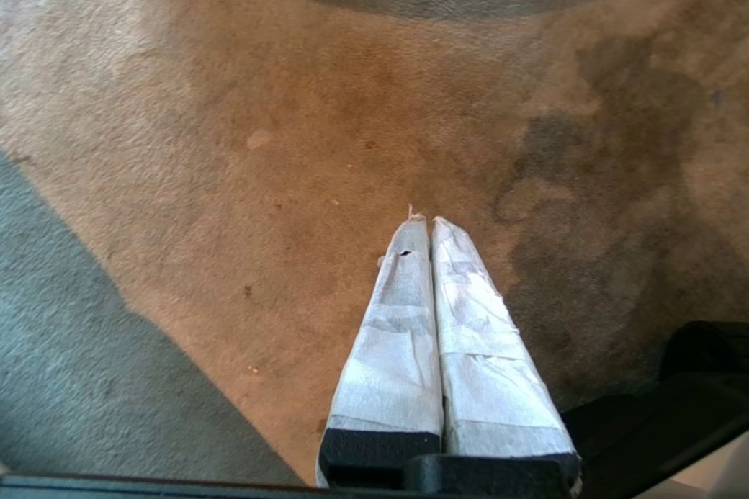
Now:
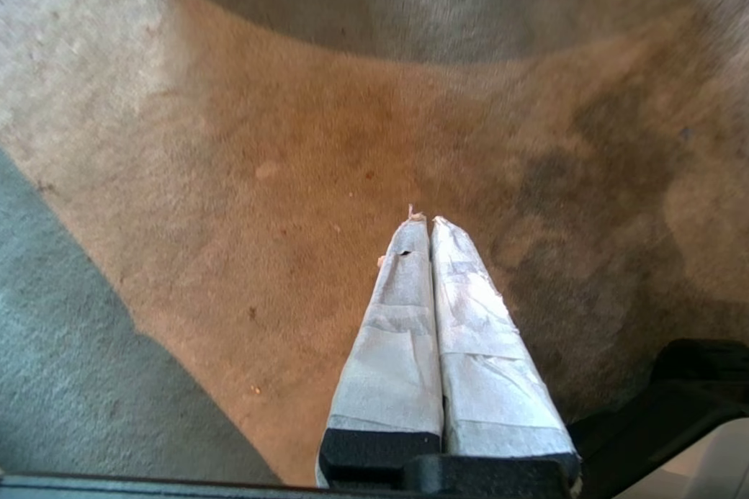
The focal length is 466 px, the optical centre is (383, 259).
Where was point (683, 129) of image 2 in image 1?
[713, 94]
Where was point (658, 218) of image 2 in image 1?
[681, 192]
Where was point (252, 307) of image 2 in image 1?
[247, 286]
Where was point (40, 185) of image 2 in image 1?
[16, 156]
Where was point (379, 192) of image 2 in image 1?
[380, 163]
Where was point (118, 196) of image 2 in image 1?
[100, 168]
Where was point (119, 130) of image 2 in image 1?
[97, 96]
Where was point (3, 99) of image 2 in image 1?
out of view
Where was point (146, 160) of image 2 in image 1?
[128, 129]
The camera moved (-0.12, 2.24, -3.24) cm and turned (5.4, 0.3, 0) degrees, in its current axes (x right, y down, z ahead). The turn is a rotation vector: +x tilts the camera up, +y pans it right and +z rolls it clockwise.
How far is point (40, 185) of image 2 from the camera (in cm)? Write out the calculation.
Same point in image 1: (16, 156)
Lens distortion: small
With the camera's turn undone = (16, 156) rotated by (-5.4, -0.3, 0) degrees = (18, 201)
Parallax in x = 18 - 40 = -22 px
Pixels from centre = 18 - 383 = -365 px
Depth = (focal length · move right - pixels from centre · move ahead) / parallax = (466 · (-0.12) - (-365) · (-3.24)) / (-22) = (-55.92 - 1182.6) / (-22) = -1238.52 / (-22) = 56.3 cm
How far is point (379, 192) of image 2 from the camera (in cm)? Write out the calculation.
Same point in image 1: (380, 163)
Lens distortion: small
With the camera's turn undone = (380, 163) rotated by (-5.4, -0.3, 0) degrees = (378, 208)
Parallax in y = 208 - 192 = 16 px
Pixels from centre = 208 - 259 = -51 px
Depth = (focal length · move down - pixels from centre · move ahead) / parallax = (466 · 2.24 - (-51) · (-3.24)) / 16 = (1043.84 - 165.24) / 16 = 878.6 / 16 = 54.9 cm
